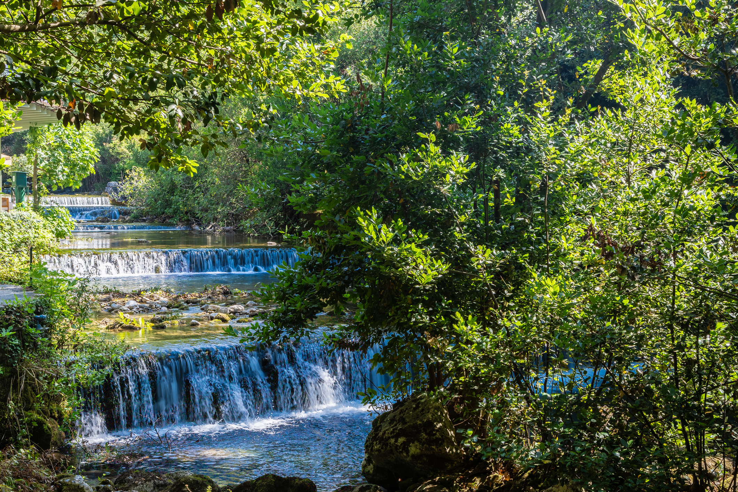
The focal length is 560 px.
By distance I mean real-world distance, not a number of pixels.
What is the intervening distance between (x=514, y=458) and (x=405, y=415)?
1.90 metres

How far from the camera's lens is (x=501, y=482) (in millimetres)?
4617

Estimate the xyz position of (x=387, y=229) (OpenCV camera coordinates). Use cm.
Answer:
(13, -12, 393)

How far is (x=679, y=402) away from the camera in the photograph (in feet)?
10.1

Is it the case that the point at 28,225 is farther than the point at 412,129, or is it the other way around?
the point at 28,225

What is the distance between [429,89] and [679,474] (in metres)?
3.56

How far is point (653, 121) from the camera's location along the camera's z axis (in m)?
4.01

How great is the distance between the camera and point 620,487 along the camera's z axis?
3.28 metres

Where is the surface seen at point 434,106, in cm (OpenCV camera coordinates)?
(56, -119, 476)

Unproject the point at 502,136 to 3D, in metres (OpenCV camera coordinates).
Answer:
(1.14, -0.94, 4.74)

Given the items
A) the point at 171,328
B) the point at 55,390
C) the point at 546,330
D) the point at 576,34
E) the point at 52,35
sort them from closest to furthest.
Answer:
1. the point at 546,330
2. the point at 52,35
3. the point at 55,390
4. the point at 576,34
5. the point at 171,328

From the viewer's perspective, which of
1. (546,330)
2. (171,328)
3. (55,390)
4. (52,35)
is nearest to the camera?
(546,330)

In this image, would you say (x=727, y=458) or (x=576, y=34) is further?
(x=576, y=34)

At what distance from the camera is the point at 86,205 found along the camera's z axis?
36.2m

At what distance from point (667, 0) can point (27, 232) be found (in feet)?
39.5

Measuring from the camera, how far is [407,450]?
207 inches

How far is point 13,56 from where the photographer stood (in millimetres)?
3805

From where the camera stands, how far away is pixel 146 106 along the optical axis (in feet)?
18.9

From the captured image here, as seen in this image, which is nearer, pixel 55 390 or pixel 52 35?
pixel 52 35

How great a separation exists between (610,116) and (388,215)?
6.40 feet

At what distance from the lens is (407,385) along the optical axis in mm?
5000

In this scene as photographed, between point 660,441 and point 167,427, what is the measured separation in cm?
682

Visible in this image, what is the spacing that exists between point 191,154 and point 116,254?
486 inches
